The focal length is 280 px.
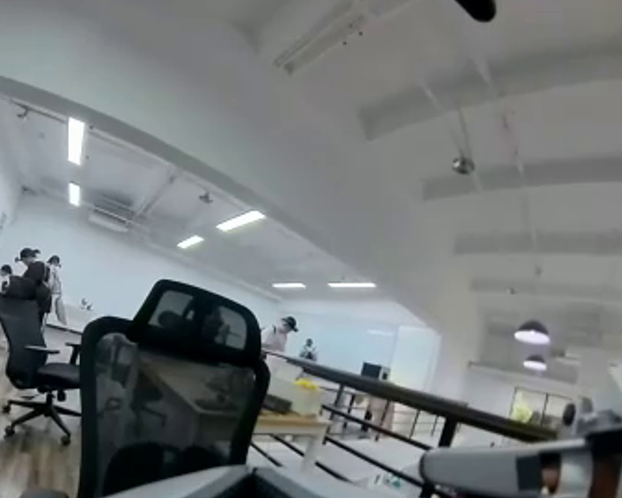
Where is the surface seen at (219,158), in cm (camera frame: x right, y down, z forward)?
(-64.3, -69.2, 202.0)

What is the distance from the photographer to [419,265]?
13.917 feet

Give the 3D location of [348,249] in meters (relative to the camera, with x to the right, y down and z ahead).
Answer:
(0.396, -0.004, 3.015)

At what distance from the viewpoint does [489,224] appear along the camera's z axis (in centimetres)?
428.2

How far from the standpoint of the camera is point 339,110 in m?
3.086

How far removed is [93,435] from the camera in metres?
0.382

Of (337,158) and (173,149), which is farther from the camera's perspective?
(337,158)

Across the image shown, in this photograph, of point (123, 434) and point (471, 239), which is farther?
point (471, 239)

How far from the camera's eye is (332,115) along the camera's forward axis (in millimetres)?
3030

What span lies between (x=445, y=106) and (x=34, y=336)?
3997mm

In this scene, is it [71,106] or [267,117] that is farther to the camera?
[267,117]

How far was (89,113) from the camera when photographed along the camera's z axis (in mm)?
1437

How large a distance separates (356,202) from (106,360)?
2.960 meters

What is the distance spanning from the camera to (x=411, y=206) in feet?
13.576

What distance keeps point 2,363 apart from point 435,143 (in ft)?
18.177

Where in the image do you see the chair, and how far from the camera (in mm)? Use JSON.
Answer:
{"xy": [173, 395], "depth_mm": 550}

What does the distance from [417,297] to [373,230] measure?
1.481 m

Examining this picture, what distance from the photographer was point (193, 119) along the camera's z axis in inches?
74.97
